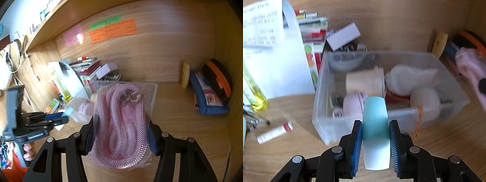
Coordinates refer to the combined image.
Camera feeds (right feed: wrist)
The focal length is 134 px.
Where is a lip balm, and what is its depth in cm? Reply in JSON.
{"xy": [274, 133], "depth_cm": 17.9}
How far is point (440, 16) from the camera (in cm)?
36.3
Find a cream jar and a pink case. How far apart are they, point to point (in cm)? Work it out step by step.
Cream jar: pixel (364, 83), depth ≈ 22.5 cm
Pink case: pixel (352, 102), depth ≈ 18.4 cm
Difference in the image plane ≈ 3.2 cm
Depth difference = 22.5 - 18.4 = 4.1 cm
Total distance = √(difference in the image plane² + depth difference²) = √(3.2² + 4.1²) = 5.2 cm
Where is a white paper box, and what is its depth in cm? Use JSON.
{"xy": [344, 36], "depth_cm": 26.7}
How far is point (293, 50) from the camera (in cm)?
19.0
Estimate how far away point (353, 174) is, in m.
0.068
